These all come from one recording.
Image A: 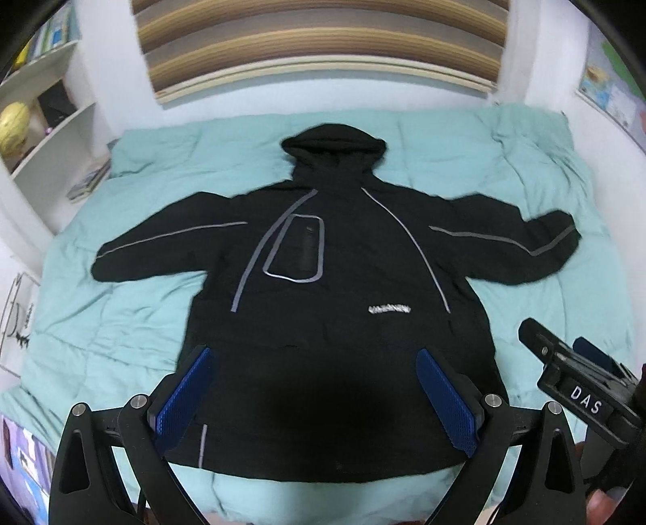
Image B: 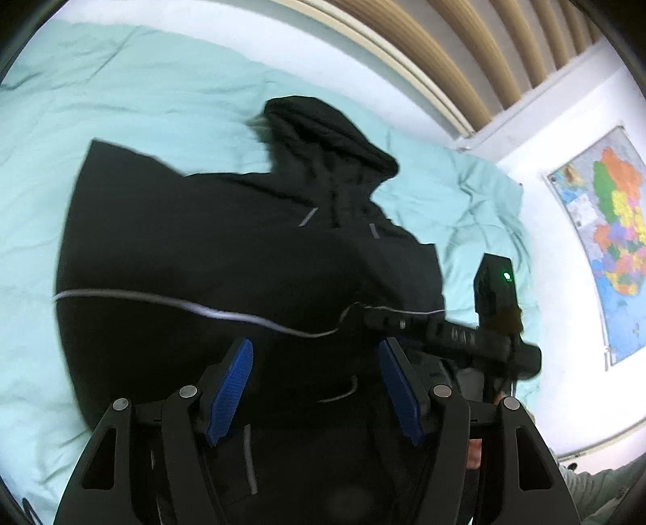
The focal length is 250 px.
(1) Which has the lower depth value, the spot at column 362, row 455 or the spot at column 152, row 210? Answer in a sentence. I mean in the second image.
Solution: Between the spot at column 362, row 455 and the spot at column 152, row 210, the lens is nearest to the spot at column 152, row 210.
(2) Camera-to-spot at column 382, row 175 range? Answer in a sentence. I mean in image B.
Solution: Seen from the camera, the spot at column 382, row 175 lies at a depth of 450 millimetres.
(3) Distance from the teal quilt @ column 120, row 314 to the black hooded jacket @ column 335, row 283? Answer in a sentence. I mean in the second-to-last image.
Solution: Going straight from the black hooded jacket @ column 335, row 283 to the teal quilt @ column 120, row 314 covers 484 millimetres.
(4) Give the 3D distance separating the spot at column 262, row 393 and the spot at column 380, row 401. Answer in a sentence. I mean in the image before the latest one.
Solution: The distance of the spot at column 262, row 393 from the spot at column 380, row 401 is about 171 millimetres.
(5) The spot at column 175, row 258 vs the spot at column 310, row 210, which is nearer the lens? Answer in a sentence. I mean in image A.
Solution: Of the spot at column 310, row 210 and the spot at column 175, row 258, the one nearer the lens is the spot at column 175, row 258.
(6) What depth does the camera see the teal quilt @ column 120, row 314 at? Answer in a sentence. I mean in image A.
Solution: Relative to the camera, the teal quilt @ column 120, row 314 sits at a depth of 427 millimetres.
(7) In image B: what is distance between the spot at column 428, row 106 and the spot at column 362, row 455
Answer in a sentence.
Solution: The estimated distance from the spot at column 362, row 455 to the spot at column 428, row 106 is 1012 millimetres.
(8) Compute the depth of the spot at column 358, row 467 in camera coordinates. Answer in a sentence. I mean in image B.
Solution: Relative to the camera, the spot at column 358, row 467 sits at a depth of 215 millimetres.
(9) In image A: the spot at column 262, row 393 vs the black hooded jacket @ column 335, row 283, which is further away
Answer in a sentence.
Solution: Of the spot at column 262, row 393 and the black hooded jacket @ column 335, row 283, the more remote from the camera is the black hooded jacket @ column 335, row 283.
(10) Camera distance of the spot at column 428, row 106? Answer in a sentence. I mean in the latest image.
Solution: The distance from the camera to the spot at column 428, row 106 is 693 millimetres.
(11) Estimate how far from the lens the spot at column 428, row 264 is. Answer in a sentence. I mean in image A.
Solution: The spot at column 428, row 264 lies at roughly 467 millimetres from the camera.
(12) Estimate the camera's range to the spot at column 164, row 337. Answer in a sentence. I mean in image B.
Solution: The depth of the spot at column 164, row 337 is 156 millimetres.
